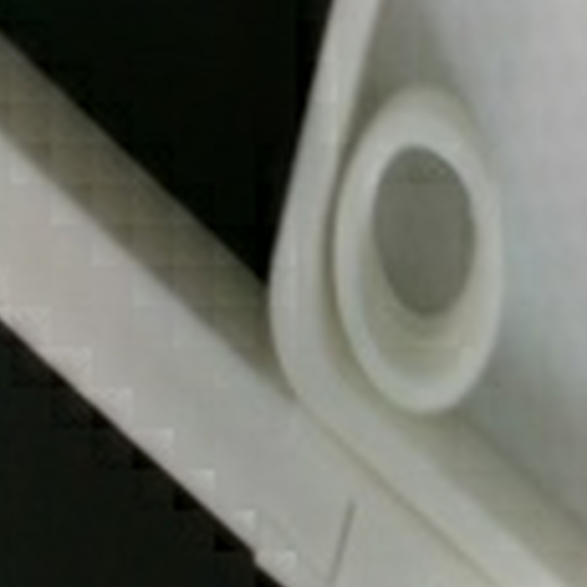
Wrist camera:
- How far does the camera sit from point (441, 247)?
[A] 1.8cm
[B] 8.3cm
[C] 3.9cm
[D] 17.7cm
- D
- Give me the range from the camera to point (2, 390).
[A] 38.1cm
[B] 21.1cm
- B
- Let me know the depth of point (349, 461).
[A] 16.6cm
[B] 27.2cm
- A
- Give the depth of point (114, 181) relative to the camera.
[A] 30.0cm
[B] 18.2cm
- B
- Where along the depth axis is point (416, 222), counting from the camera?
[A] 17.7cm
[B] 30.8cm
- A
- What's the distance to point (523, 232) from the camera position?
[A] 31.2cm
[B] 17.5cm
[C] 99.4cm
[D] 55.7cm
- B
